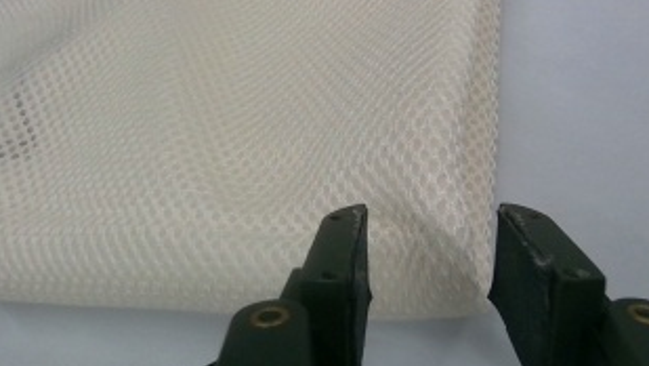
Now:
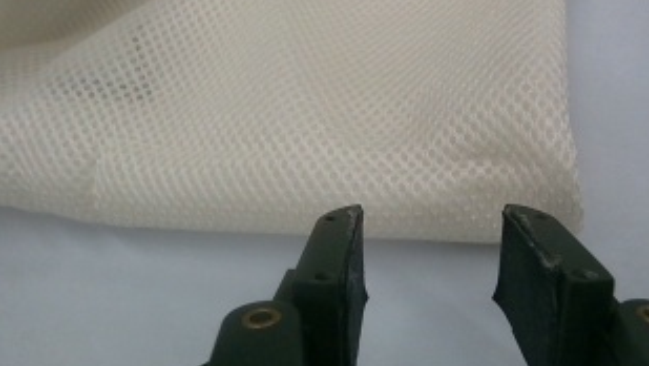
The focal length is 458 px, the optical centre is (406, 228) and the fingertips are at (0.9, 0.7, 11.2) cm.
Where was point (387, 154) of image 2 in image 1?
[264, 217]
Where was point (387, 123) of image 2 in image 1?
[267, 180]
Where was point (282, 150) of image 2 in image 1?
[147, 215]
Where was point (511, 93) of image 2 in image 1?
[394, 142]
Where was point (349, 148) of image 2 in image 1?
[222, 210]
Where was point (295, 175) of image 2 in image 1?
[158, 244]
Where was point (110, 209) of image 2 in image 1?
out of view
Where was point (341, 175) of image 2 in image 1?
[208, 243]
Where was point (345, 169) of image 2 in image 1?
[213, 236]
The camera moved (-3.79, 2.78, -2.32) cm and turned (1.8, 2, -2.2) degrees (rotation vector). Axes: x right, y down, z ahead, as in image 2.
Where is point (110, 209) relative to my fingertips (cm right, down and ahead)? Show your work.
In image 1: out of view, so can't triangulate
Estimated depth ≈ 18.1 cm
Right of the camera = (x - centre x) * depth / focal length = (110 - 406) * 18.1 / 458 = -11.7 cm
Down from the camera = (y - centre y) * depth / focal length = (209 - 228) * 18.1 / 458 = -0.8 cm
Offset = (right, down, depth) - fingertips = (-11.7, -0.8, 18.1) - (0.9, 0.7, 11.2) = (-12.6, -1.5, 6.9) cm
Between the fingers? no
